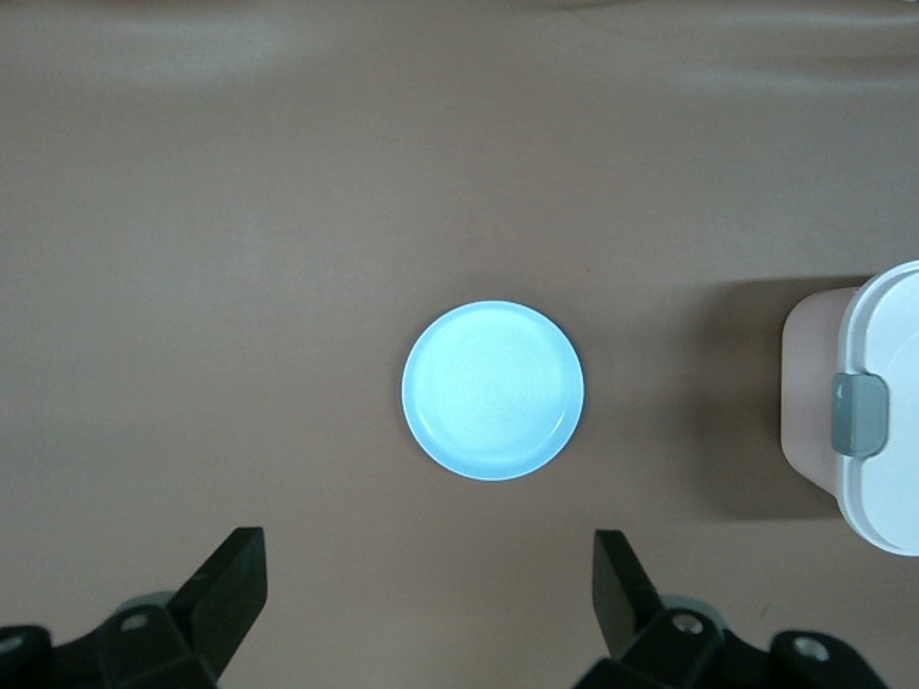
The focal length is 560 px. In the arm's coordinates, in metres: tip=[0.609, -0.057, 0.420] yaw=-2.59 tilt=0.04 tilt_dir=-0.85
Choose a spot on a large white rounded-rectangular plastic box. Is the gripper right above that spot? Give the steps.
Large white rounded-rectangular plastic box: pixel (879, 432)
Going straight down, the gripper lands at: (457, 389)
Offset right in the picture ≈ 0.330 m
Offset up in the picture ≈ -0.021 m
Picture right, in the arm's axes = (cos(yaw), sin(yaw)) = (cos(-2.59), sin(-2.59)) = (-0.852, -0.524)
Picture up, in the arm's axes = (-sin(yaw), cos(yaw)) = (0.524, -0.852)
Move = offset right · picture right + offset up · picture up = 0.330 · (-0.852, -0.524) + (-0.021) · (0.524, -0.852) = (-0.292, -0.155) m
Target = tip + move = (0.609, -0.057) + (-0.292, -0.155) = (0.317, -0.212) m
Length of the move = √((-0.292)² + (-0.155)²) = 0.331 m
Lined up (within 0.02 m)? 0.331 ≥ 0.02, so no
